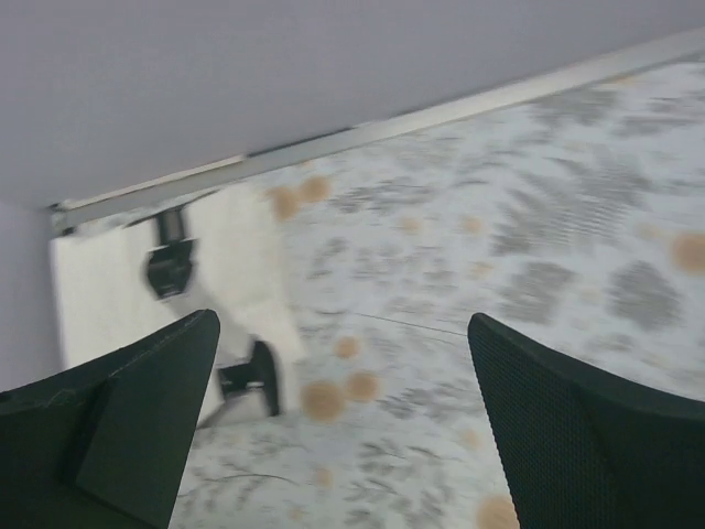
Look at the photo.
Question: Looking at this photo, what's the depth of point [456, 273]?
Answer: Maybe 406 mm.

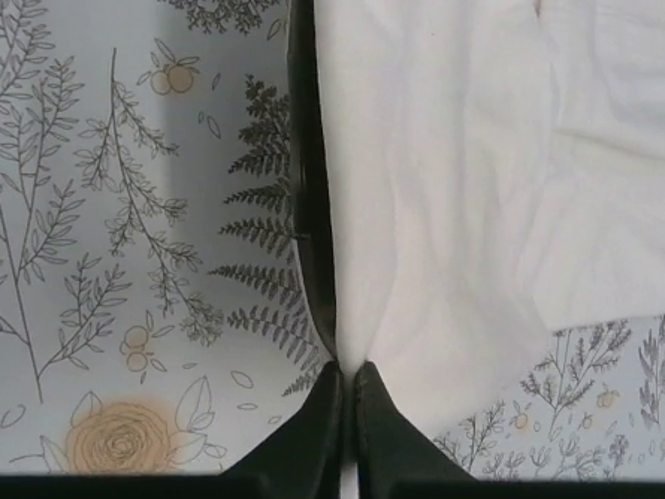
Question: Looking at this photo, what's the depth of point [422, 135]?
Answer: Maybe 258 mm.

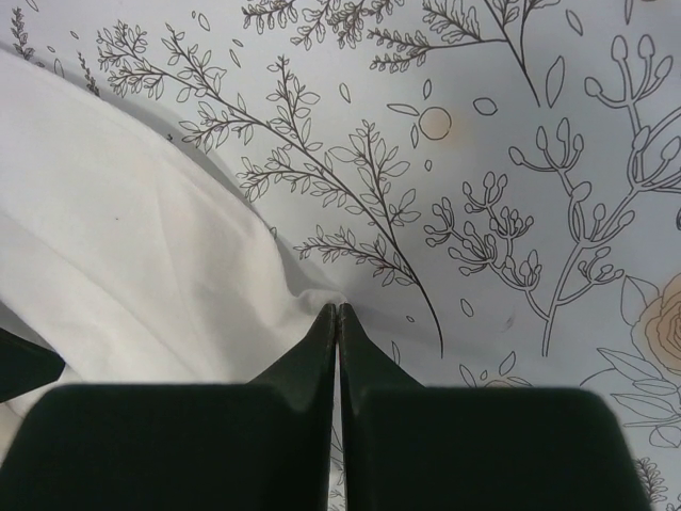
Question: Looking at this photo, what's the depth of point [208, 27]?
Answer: Maybe 129 mm.

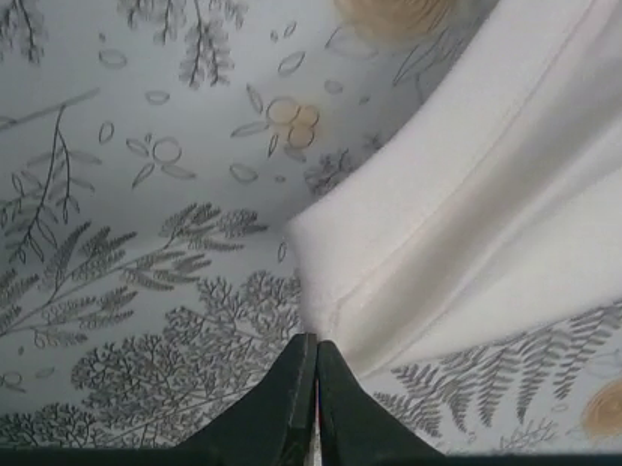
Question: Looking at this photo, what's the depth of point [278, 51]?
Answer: Maybe 175 mm.

